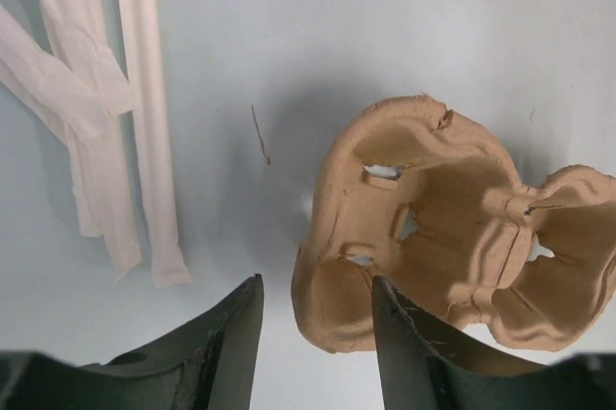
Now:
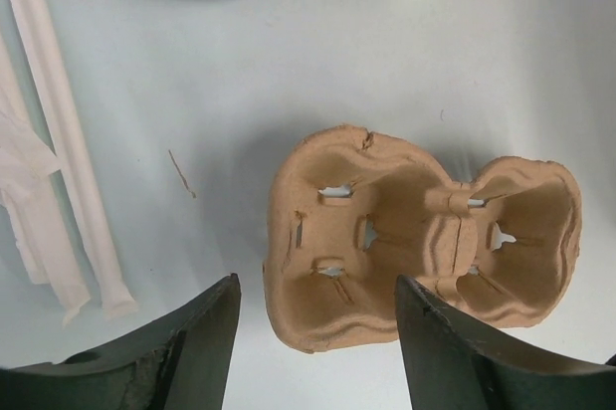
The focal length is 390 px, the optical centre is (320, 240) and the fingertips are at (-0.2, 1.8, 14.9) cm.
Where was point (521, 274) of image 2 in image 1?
[553, 293]
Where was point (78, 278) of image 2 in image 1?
[133, 236]
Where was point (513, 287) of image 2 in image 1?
[544, 306]
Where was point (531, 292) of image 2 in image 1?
[561, 314]
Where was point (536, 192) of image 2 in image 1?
[591, 209]
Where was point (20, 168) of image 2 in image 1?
[92, 101]
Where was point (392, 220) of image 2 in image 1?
[439, 214]
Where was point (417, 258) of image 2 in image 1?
[462, 262]
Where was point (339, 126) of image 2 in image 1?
[418, 97]
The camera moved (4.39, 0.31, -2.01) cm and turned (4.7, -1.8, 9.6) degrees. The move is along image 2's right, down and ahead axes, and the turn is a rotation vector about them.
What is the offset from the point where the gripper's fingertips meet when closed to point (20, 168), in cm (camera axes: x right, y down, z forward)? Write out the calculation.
Match in image 1: (92, 101)
Lens distortion: small
Corrected for the turn = (92, 101) rotated by (-4.7, 1.8, -9.6) degrees = (96, 175)
Disparity in x = 96 - 20 = 76 px
Pixels from centre = 96 - 320 = -224 px
Depth = (focal length * move right - pixels from centre * move ahead) / disparity = (390 * 4.39 - (-224) * (-2.01)) / 76 = (1712.1 - 450.24) / 76 = 1261.86 / 76 = 16.6 cm
Right of the camera ≈ -13.0 cm
Down from the camera ≈ -3.1 cm
Offset = (right, down, depth) - fingertips = (-13.0, -3.1, 16.6) - (-0.2, 1.8, 14.9) = (-12.8, -4.9, 1.7) cm
Between the fingers? no
